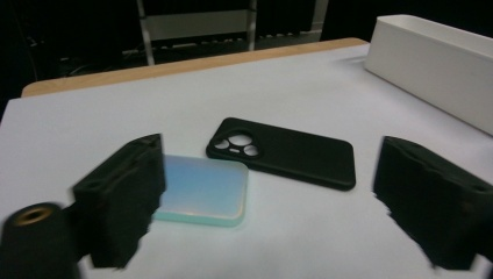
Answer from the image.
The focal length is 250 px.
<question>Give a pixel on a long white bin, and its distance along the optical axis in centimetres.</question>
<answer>(x=431, y=64), 38.9 cm</answer>
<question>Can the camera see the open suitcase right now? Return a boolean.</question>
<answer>False</answer>
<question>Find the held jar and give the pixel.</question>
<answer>Not found</answer>
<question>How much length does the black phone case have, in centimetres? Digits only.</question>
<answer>16.3</answer>
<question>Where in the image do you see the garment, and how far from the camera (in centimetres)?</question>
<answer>Garment not found</answer>
